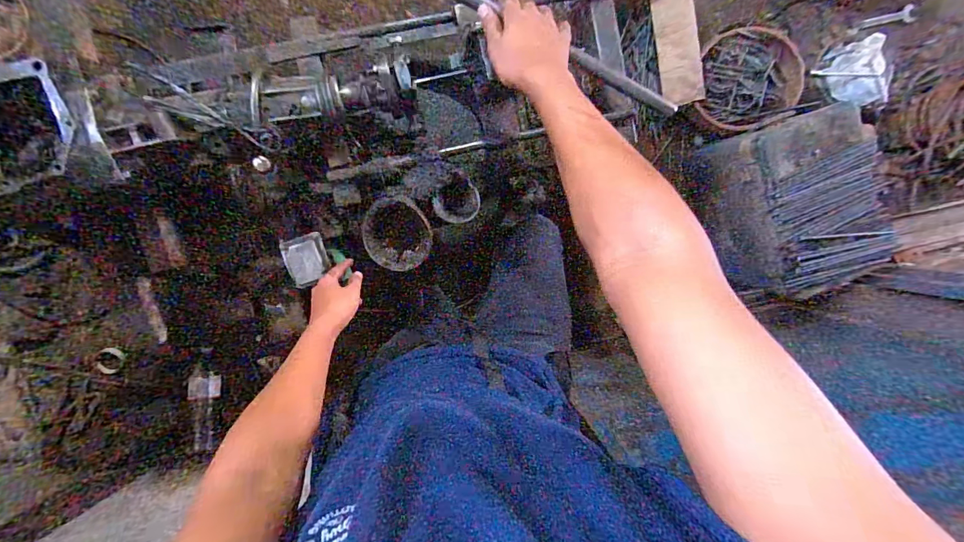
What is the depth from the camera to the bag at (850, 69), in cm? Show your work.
Edge pixels: (810, 70), (891, 70)
Physical size across the line of sight ≈ 25.7 cm
Apparent size = 891 - 810 = 81 px
Focal length ≈ 420 px
Distance = focal length * physical size / apparent size = 420 * 25.7 / 81 = 133.3 cm
